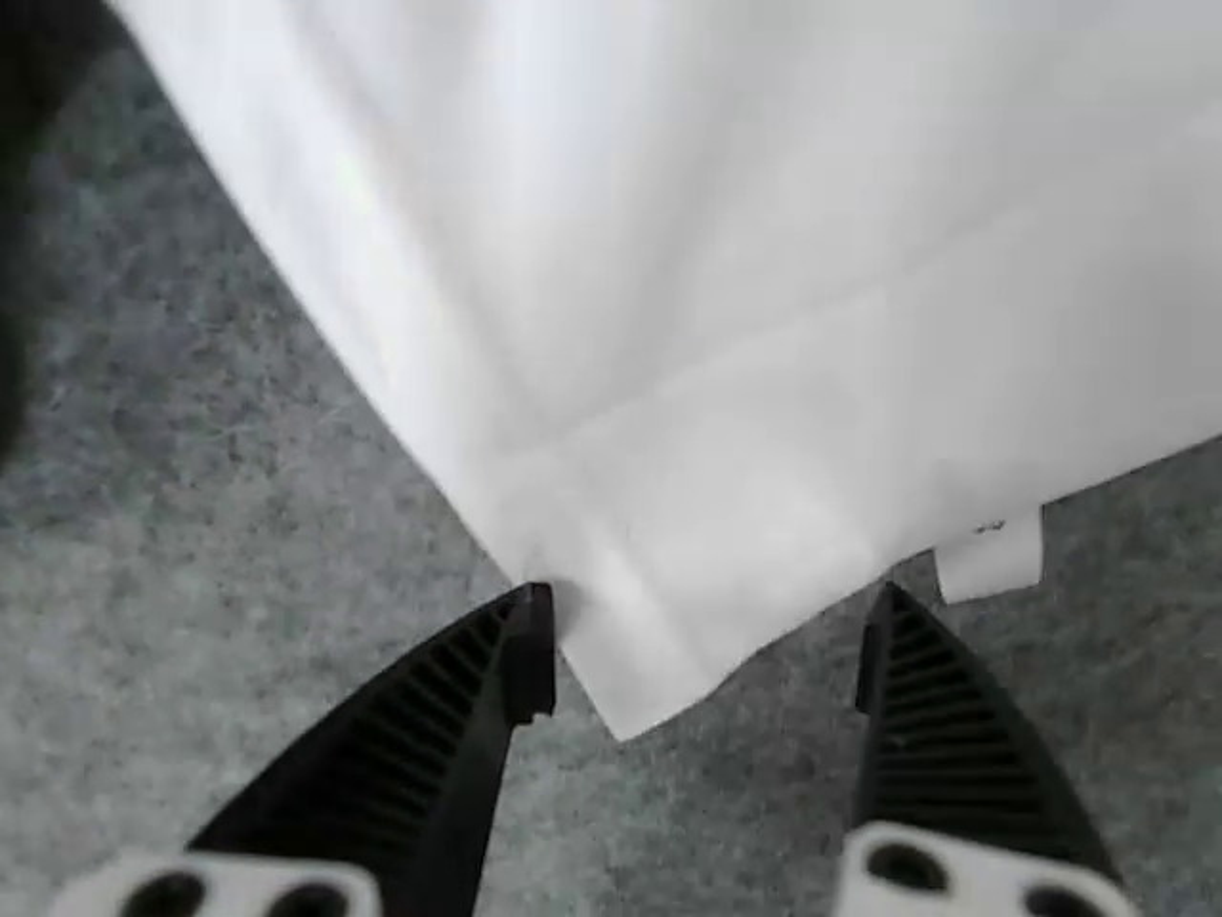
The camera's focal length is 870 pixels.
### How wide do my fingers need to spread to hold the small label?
Maybe 0.015 meters.

